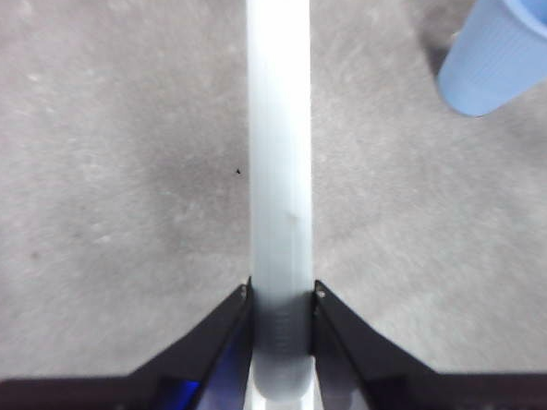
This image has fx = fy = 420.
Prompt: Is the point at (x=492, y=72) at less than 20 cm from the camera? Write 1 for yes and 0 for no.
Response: 0

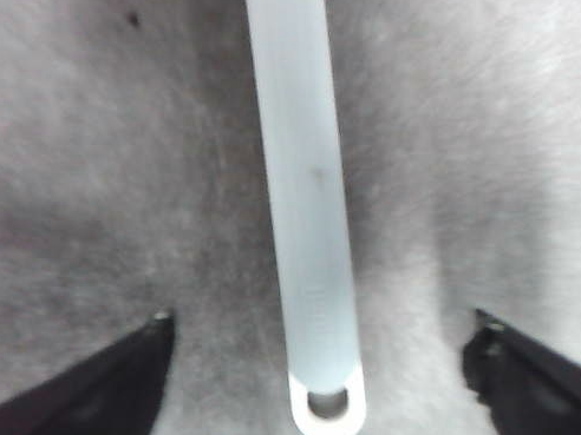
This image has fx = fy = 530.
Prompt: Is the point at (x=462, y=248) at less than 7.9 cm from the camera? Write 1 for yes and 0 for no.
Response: 0

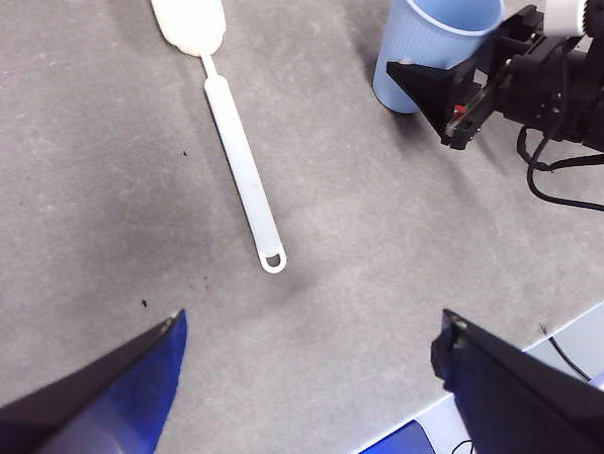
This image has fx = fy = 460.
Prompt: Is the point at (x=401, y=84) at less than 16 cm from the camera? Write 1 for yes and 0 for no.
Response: 0

